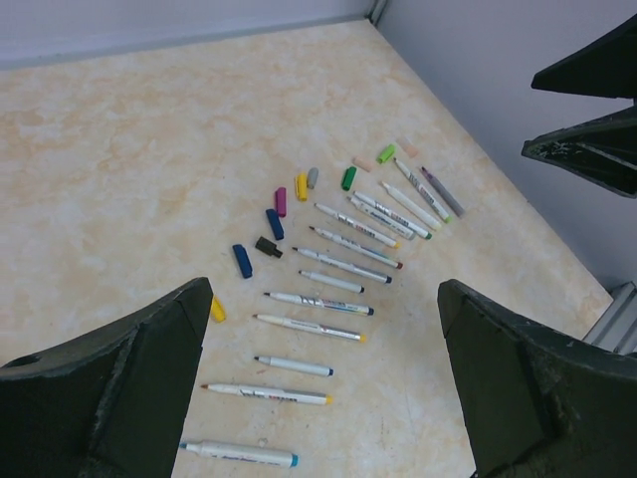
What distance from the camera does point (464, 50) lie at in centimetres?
73.1

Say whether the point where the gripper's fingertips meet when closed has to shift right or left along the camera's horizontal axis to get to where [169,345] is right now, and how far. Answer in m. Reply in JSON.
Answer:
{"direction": "left", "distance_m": 0.045}

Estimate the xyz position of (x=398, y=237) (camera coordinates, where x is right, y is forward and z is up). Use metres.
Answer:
(0.107, 0.555, 0.003)

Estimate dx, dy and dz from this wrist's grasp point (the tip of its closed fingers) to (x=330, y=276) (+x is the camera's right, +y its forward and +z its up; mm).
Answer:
(8, 336, -26)

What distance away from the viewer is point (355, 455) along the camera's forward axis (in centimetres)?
40.1

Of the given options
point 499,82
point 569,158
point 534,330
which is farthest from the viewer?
point 499,82

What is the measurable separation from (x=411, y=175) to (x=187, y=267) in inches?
14.38

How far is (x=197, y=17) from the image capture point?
0.615 metres

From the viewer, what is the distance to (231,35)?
65.2cm

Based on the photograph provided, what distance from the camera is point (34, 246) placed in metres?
0.396

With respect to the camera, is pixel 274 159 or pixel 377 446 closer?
pixel 377 446

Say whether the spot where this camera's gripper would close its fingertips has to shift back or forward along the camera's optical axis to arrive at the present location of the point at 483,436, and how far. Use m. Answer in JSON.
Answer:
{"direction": "back", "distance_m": 0.042}

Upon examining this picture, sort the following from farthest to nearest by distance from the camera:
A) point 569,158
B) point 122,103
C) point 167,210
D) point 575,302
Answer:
point 575,302 → point 122,103 → point 167,210 → point 569,158

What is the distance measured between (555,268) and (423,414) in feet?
1.182

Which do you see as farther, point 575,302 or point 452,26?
point 452,26

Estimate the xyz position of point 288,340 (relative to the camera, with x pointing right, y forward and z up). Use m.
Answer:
(-0.040, 0.436, -0.112)

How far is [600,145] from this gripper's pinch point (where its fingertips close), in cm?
23.2

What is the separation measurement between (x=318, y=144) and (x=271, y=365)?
0.332 m

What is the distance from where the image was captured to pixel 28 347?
1.162 feet

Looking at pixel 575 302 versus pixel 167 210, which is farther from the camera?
pixel 575 302

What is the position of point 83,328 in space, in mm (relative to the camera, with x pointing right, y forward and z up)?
(-234, 375, -86)

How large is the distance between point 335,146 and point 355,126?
0.064 metres

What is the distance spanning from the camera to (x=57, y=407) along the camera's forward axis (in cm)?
6.5

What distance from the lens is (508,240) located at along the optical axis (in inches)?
24.66

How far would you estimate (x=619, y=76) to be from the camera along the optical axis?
11.93 inches

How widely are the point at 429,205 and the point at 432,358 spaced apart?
0.775ft

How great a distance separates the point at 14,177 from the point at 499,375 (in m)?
0.512
